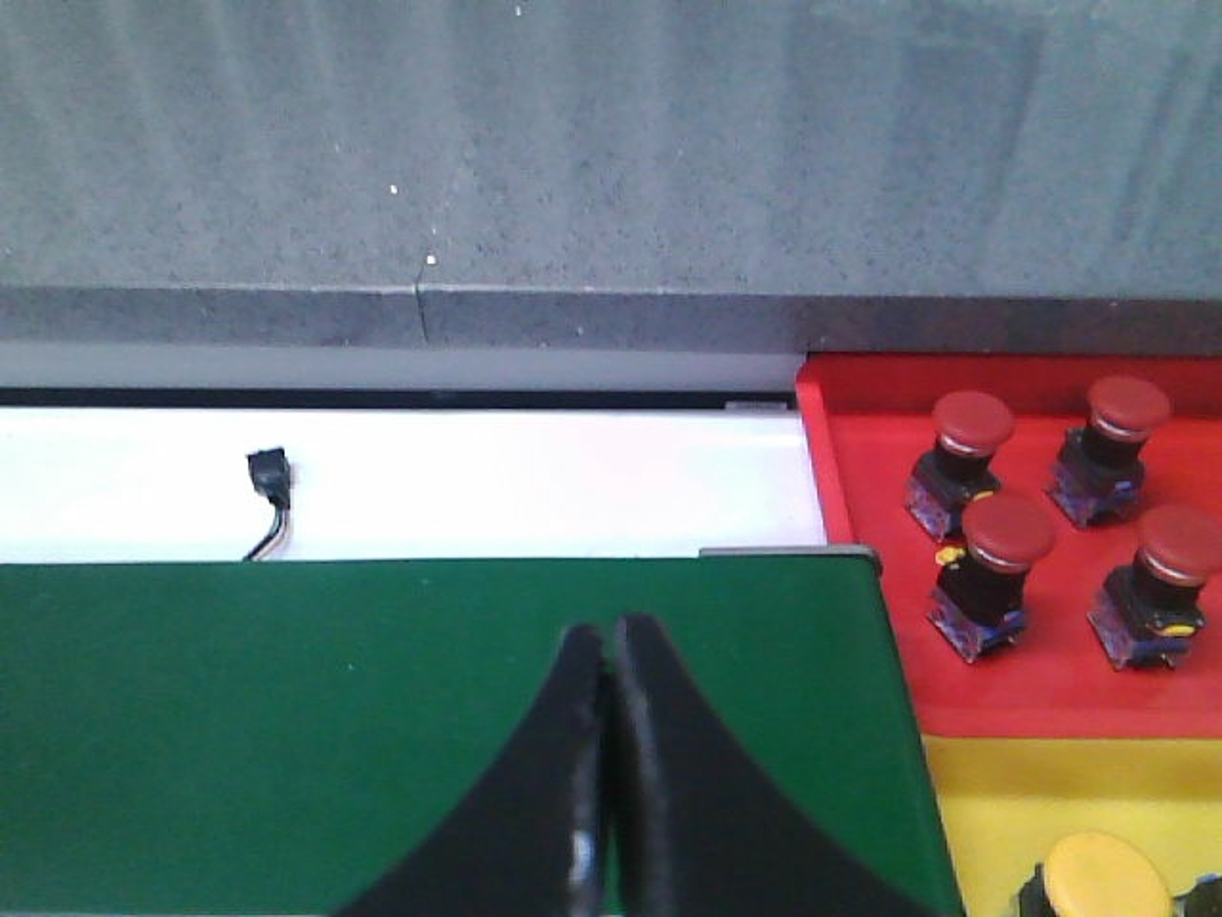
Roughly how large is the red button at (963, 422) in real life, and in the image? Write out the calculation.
Real span ≈ 3.7 cm
Edge pixels: (934, 422), (1012, 422)
Apparent span = 1012 - 934 = 78 px
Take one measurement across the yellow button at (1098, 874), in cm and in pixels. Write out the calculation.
Real span ≈ 3.6 cm
Edge pixels: (1043, 874), (1158, 874)
Apparent span = 1158 - 1043 = 115 px
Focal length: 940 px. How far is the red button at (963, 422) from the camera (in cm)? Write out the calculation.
Distance = focal length × real span / apparent span = 940 × 3.7 / 78 = 44.6 cm
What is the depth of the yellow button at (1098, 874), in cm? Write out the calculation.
Distance = focal length × real span / apparent span = 940 × 3.6 / 115 = 29.4 cm
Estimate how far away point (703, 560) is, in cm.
40.9
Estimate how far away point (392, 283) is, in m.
0.529
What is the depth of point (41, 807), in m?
0.334
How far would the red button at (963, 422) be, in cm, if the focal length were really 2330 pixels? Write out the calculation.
Distance = focal length × real span / apparent span = 2330 × 3.7 / 78 = 110.5 cm
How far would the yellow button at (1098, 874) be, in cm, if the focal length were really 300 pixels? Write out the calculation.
Distance = focal length × real span / apparent span = 300 × 3.6 / 115 = 9.4 cm
